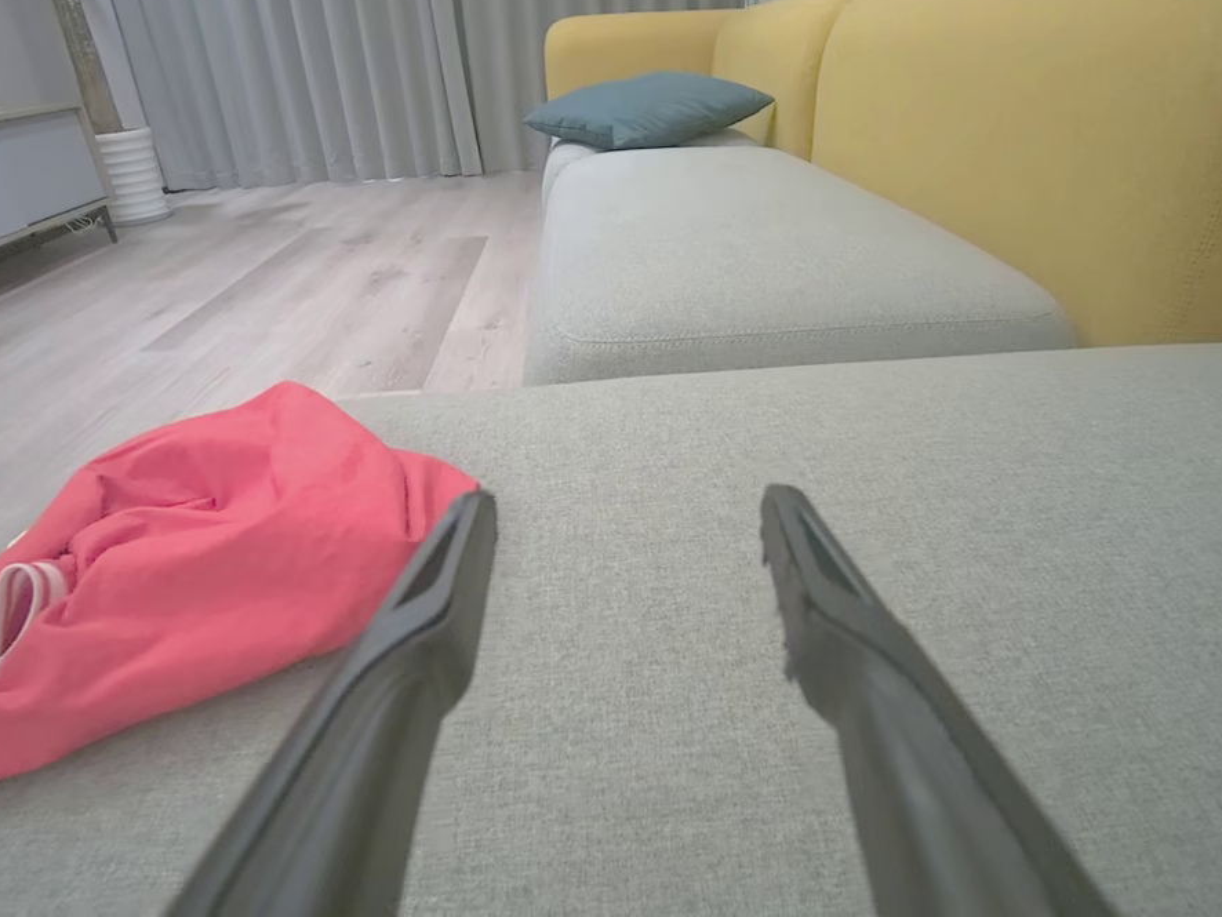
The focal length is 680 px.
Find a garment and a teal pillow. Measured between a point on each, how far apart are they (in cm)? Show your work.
Garment: at (211, 556), depth: about 24.3 cm
Teal pillow: at (653, 112), depth: about 160.0 cm
Offset in the image plane: about 87.5 cm
Depth offset = 160.0 - 24.3 = 135.7 cm
Total distance = sqrt(offset in the image plane^2 + depth offset^2) = sqrt(87.5^2 + 135.7^2) = 161.5 cm
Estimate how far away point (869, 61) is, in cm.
123.5
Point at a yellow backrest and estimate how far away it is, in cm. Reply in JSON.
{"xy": [1185, 112], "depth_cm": 57.8}
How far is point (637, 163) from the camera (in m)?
1.339
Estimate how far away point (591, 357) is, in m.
0.650
